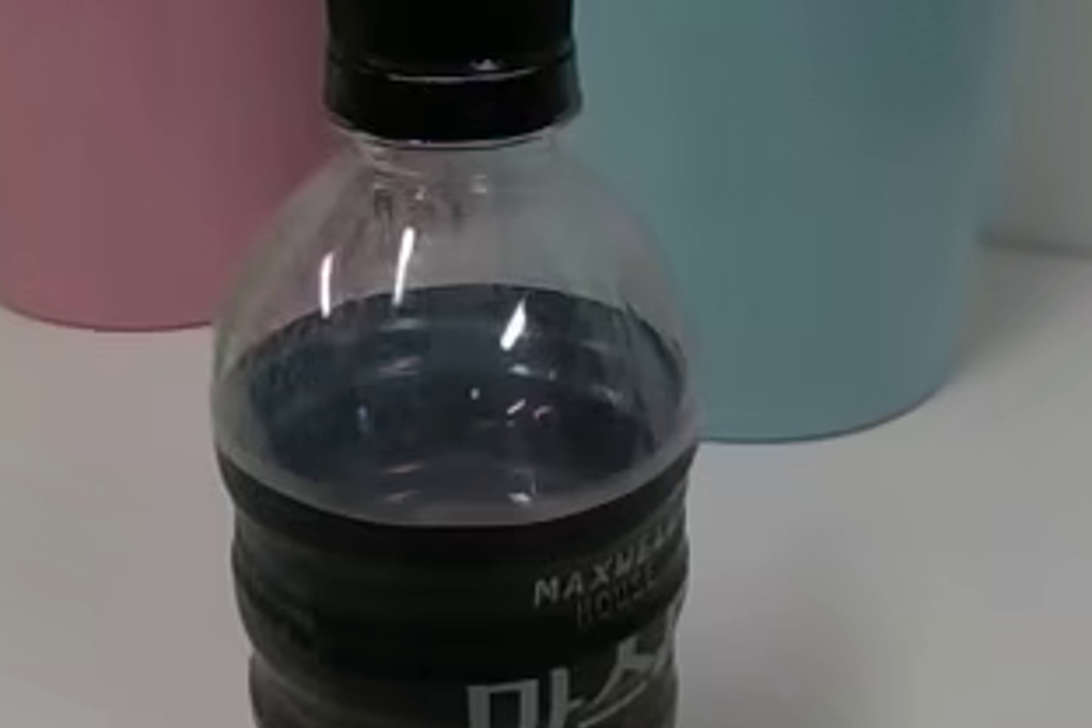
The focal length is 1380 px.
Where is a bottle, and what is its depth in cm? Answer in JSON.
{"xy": [453, 428], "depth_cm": 16.7}
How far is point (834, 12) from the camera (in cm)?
33.7
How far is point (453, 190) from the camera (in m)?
0.165
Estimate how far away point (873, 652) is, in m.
0.326
